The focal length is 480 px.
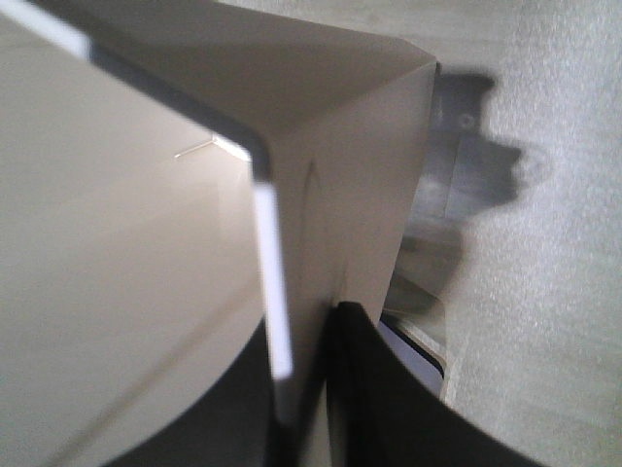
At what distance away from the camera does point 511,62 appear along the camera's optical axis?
62.3 cm

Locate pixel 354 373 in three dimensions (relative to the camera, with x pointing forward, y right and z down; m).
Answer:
(0.087, 0.007, 0.028)

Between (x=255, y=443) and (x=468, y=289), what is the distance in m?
0.690

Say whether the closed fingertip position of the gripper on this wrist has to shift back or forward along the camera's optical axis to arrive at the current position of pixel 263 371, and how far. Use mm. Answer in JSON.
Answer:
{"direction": "back", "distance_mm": 35}

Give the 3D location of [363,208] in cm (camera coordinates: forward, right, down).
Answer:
(16.5, 1.7, -0.3)

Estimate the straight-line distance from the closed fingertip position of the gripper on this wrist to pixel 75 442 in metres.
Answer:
0.155

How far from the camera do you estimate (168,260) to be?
0.362 m

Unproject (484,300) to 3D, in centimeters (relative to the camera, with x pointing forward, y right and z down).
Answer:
(70.0, 24.6, 12.0)

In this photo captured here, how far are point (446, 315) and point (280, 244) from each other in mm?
717

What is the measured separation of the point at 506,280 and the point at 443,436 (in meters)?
0.660

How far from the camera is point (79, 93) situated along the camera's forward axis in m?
0.374

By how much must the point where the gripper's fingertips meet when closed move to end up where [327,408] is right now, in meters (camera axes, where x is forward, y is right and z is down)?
(0.005, 0.003, 0.020)

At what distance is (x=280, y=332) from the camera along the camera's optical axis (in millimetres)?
90

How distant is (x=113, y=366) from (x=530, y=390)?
0.653 metres

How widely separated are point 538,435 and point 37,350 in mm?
848

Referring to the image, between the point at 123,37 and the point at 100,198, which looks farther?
the point at 100,198

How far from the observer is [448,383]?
0.805m

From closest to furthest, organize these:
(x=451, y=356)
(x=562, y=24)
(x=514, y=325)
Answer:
(x=562, y=24)
(x=514, y=325)
(x=451, y=356)

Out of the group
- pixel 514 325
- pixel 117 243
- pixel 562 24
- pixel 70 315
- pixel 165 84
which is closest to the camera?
pixel 165 84

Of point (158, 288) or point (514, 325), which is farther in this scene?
point (514, 325)

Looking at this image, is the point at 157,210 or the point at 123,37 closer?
the point at 123,37

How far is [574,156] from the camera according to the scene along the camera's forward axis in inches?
24.41

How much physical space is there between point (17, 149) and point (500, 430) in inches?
34.44

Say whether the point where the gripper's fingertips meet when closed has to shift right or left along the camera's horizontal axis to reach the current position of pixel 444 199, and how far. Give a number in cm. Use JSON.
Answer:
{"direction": "right", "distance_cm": 18.6}

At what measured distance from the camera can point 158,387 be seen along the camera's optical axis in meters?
0.249

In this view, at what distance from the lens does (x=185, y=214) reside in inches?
16.76

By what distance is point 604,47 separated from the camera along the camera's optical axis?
582mm
